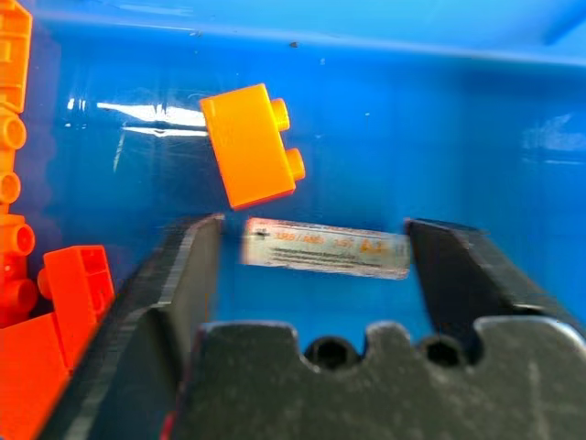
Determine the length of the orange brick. 3 cm.
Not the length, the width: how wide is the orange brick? 2 cm.
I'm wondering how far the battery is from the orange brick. 4 cm.
